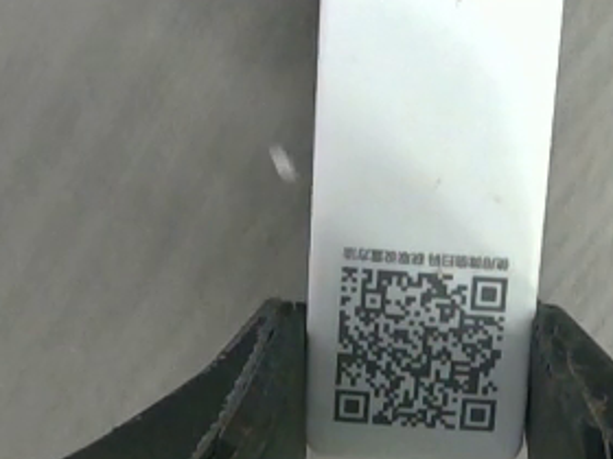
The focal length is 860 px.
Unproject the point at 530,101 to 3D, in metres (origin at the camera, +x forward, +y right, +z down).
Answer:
(0.121, 0.032, -0.019)

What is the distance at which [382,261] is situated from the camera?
0.422 ft

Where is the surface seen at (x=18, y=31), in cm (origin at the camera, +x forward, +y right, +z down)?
(18.4, -5.8, -4.0)

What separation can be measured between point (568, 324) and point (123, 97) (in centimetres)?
10.5

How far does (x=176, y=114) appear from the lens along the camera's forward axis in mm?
183

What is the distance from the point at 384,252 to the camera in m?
0.128

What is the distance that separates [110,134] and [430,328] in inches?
3.47

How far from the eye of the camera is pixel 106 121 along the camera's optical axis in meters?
0.185

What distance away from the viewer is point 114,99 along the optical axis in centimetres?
18.4

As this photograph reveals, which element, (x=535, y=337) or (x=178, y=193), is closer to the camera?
(x=535, y=337)

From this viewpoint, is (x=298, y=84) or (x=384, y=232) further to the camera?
(x=298, y=84)

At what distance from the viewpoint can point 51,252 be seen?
0.191 m

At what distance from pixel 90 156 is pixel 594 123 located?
10.5 cm

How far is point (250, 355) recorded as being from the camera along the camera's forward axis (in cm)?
11.6

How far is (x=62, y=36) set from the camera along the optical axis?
18.3 centimetres

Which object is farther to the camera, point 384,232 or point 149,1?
point 149,1

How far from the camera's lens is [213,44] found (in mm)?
179

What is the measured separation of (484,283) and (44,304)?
10.5cm

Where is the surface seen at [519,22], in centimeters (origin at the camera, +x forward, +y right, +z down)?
(11.9, 3.0, -2.9)

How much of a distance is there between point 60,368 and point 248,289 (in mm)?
45

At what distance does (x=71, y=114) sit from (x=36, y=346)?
0.051 meters
